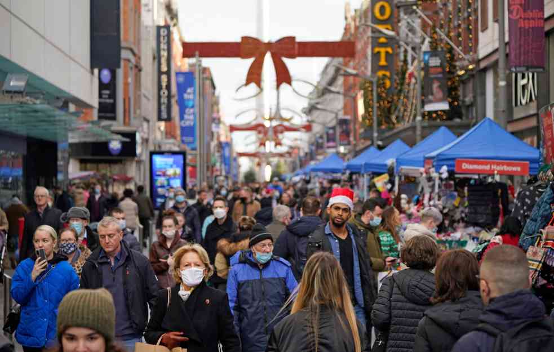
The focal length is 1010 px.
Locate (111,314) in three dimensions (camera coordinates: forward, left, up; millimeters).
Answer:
(4094, 668, -561)

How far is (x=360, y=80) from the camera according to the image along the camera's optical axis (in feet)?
244

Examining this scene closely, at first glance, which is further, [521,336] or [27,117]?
[27,117]

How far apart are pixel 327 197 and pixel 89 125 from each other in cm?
613

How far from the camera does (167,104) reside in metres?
64.4

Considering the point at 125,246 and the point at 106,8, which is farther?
the point at 106,8

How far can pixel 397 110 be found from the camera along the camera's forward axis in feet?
161

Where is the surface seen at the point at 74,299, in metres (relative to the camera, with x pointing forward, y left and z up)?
(4.03, 0.80, -0.49)

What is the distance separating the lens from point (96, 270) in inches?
313

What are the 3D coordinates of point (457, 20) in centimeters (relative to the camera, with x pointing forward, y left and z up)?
(3850, -688, 592)

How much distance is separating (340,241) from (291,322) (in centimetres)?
388

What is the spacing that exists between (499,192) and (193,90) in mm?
40039

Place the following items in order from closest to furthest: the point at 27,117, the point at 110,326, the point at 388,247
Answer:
1. the point at 110,326
2. the point at 388,247
3. the point at 27,117

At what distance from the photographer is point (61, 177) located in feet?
101

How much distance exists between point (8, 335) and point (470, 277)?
751 centimetres

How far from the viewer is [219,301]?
267 inches

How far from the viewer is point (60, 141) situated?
1217 inches

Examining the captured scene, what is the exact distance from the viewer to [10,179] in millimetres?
24594

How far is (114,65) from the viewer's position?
91.9 ft

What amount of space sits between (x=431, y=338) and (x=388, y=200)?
67.9 ft

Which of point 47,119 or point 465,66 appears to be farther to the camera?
point 465,66

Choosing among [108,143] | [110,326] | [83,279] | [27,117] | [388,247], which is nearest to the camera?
[110,326]

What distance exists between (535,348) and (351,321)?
4.86 ft
